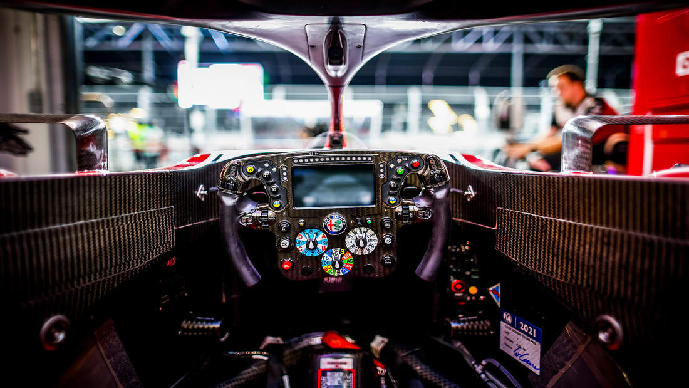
the blurred person at (562, 115) distance from viewpoint = 2.90 m.
pixel (293, 252) z-depth = 1.37 m.
pixel (542, 319) camera depth = 1.21 m.
distance from camera to pixel (376, 182) = 1.37 m.
